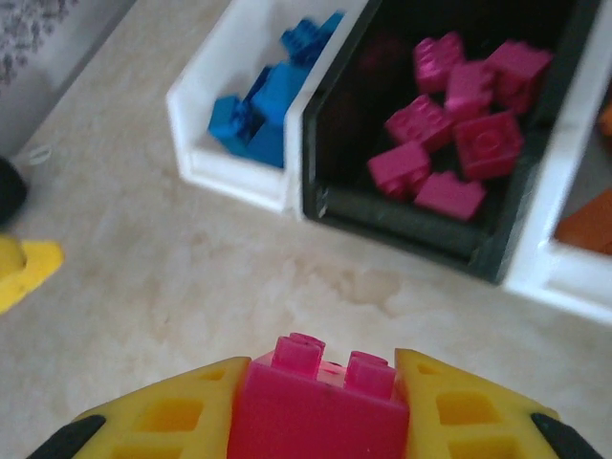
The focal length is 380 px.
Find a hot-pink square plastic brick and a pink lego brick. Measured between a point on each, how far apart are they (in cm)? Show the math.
Hot-pink square plastic brick: at (424, 123), depth ≈ 24.3 cm
Pink lego brick: at (490, 142), depth ≈ 22.0 cm
Difference across the image ≈ 3.6 cm
Depth difference = 24.3 - 22.0 = 2.3 cm
Total distance = sqrt(difference across the image^2 + depth difference^2) = sqrt(3.6^2 + 2.3^2) = 4.3 cm
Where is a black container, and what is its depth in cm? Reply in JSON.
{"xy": [368, 83], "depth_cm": 23.3}
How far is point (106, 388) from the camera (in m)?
0.28
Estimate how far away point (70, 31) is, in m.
0.56
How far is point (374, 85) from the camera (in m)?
0.24
